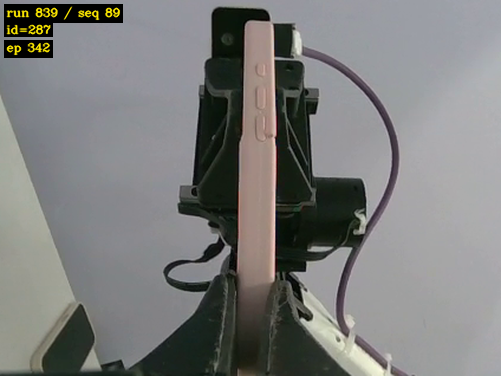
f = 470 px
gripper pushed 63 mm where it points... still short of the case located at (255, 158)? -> no
